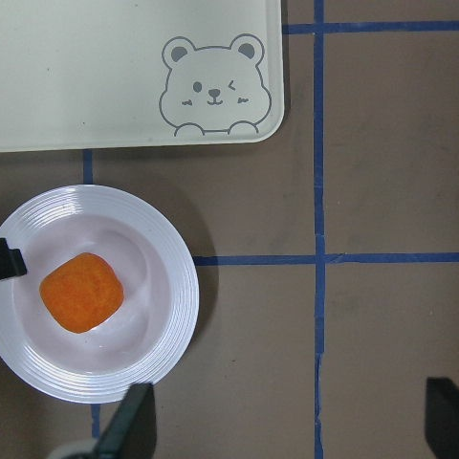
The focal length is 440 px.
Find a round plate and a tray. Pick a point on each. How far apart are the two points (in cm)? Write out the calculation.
Round plate: at (92, 367), depth: about 46.4 cm
Tray: at (57, 74), depth: about 45.4 cm
Offset across the image: about 30.7 cm
Depth offset = 46.4 - 45.4 = 1.0 cm
Distance = sqrt(offset across the image^2 + depth offset^2) = sqrt(30.7^2 + 1.0^2) = 30.7 cm
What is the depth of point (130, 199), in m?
0.439
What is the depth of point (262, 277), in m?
0.467
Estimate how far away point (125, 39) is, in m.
0.450
